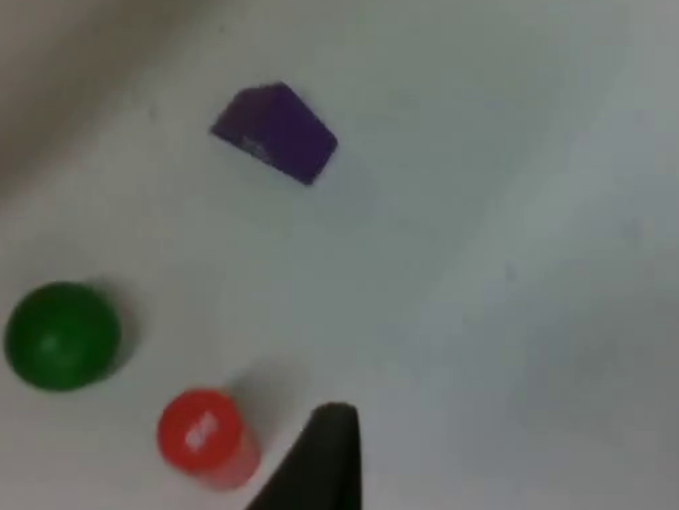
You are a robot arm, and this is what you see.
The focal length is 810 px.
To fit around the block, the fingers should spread 35mm.
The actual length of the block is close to 56mm.
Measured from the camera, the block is 377mm away.
